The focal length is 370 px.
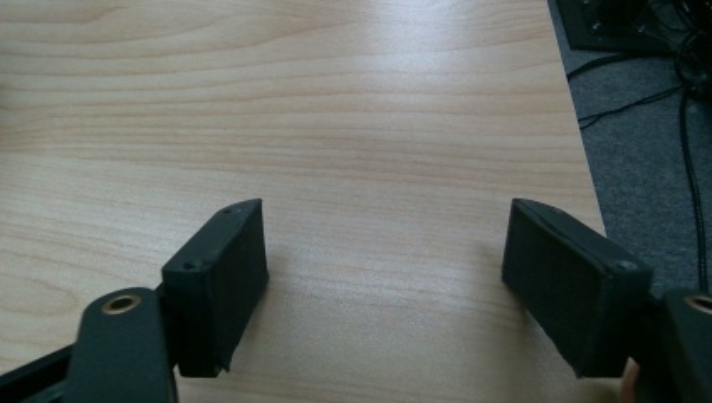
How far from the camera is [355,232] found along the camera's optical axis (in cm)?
11.2

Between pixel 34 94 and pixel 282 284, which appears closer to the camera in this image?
pixel 282 284

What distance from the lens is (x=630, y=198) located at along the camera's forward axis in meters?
0.888

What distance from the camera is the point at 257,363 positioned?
94 millimetres

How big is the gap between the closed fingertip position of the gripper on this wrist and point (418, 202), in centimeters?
1.5

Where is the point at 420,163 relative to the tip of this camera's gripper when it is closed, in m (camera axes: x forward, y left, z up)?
(0.013, -0.014, 0.022)

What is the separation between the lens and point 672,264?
0.807 meters

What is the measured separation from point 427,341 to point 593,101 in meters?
1.213

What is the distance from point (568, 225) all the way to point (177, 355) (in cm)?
8.2

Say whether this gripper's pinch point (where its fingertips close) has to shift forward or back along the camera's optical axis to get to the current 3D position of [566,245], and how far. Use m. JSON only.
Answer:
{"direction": "back", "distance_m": 0.042}

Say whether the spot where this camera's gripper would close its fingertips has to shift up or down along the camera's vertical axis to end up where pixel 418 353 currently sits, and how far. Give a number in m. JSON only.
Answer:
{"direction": "down", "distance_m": 0.031}

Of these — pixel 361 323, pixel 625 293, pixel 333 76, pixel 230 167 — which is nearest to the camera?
pixel 625 293

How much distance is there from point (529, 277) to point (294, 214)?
69mm

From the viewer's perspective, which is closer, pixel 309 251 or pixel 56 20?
pixel 309 251

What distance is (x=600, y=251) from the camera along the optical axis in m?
0.067

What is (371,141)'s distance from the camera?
5.10 inches

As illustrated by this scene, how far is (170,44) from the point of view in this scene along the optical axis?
155 mm

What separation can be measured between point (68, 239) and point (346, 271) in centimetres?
8.6

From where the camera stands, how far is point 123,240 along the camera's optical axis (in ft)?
0.362

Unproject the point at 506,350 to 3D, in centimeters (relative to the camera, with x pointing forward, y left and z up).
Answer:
(9.6, -4.0, -3.9)

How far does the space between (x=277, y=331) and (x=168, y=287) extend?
4.1cm

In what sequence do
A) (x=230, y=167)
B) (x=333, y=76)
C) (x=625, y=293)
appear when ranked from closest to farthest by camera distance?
(x=625, y=293), (x=230, y=167), (x=333, y=76)

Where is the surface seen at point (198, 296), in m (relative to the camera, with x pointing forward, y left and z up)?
(0.063, 0.027, -0.016)

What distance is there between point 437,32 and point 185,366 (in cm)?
15.5

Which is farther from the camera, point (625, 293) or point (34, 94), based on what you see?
point (34, 94)

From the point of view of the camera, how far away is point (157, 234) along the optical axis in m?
0.112

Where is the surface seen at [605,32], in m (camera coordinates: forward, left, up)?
(1.163, -0.807, 0.547)
